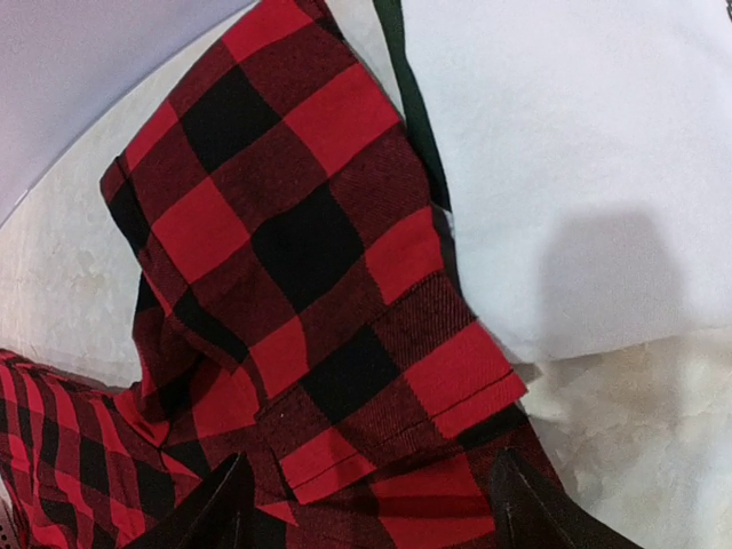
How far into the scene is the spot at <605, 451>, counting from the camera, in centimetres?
10.5

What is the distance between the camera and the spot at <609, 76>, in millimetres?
79

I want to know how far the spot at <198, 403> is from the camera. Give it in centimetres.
16.1

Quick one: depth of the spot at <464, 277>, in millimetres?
108

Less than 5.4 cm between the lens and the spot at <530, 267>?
No.

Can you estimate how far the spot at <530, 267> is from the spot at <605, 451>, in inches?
2.8

